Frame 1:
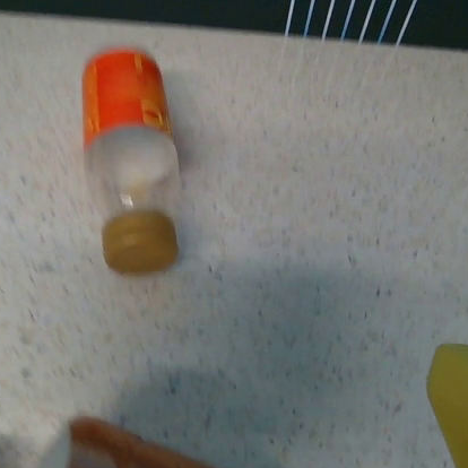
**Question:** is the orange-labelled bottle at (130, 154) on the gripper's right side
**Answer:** no

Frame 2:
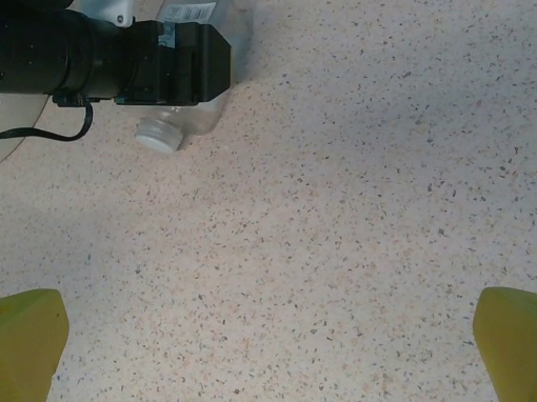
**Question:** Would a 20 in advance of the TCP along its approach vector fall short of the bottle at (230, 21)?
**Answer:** no

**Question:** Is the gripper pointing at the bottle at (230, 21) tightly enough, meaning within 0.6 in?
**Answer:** no

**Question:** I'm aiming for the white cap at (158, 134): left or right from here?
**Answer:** left

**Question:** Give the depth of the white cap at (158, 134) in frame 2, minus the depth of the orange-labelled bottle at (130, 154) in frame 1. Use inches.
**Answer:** 4.8

